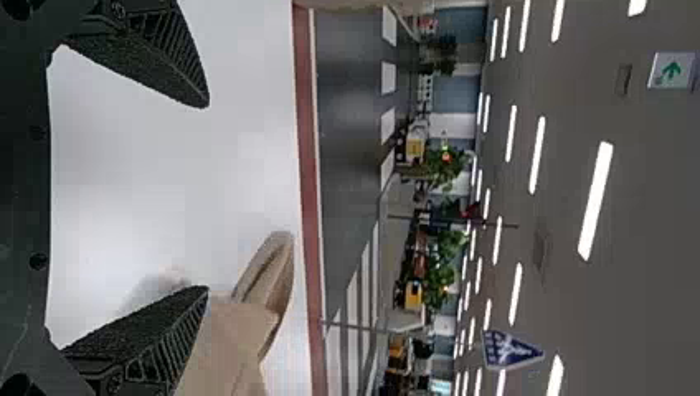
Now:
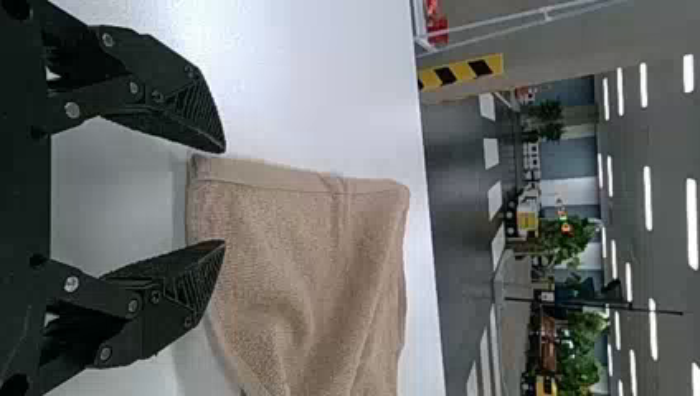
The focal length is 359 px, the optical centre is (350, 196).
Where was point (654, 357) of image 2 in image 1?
[494, 262]
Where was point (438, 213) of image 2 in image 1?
[334, 132]
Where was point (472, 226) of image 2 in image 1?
[364, 148]
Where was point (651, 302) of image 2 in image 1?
[499, 219]
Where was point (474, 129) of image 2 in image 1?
[373, 50]
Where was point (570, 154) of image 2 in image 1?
[458, 90]
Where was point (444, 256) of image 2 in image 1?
[335, 173]
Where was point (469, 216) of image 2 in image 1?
[363, 139]
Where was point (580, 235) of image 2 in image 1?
[456, 163]
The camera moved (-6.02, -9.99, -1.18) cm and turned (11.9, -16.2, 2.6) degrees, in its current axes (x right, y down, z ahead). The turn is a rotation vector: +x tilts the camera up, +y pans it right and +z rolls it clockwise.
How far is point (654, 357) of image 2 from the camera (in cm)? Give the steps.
Same point in image 1: (494, 262)
Lens distortion: small
With the camera's turn undone = (494, 262) rotated by (-11.9, 16.2, -2.6) degrees = (654, 354)
Shift in y = 354 - 357 = -3 px, too small to triangulate
Depth ≈ 676.8 cm
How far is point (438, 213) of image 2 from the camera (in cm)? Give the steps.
Same point in image 1: (334, 132)
Lens distortion: small
With the camera's turn undone = (334, 132) rotated by (-11.9, 16.2, -2.6) degrees = (436, 205)
Shift in y = 205 - 213 = -8 px, too small to triangulate
Depth ≈ 353.6 cm
